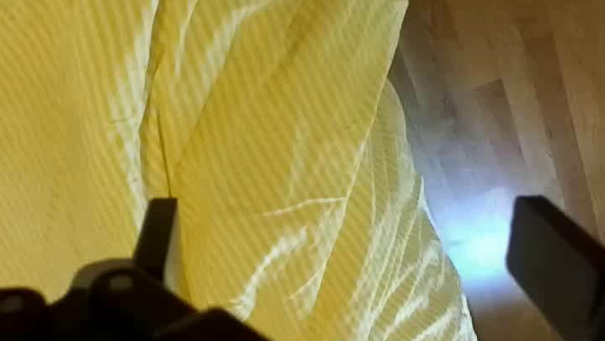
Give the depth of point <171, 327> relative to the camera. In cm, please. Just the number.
9.5

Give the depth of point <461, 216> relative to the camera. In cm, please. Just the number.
147.3

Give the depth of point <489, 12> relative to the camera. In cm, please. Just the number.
119.6

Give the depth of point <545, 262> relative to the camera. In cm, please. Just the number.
15.1

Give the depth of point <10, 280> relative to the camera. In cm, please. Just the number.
50.9

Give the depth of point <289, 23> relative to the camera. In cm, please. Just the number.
39.4

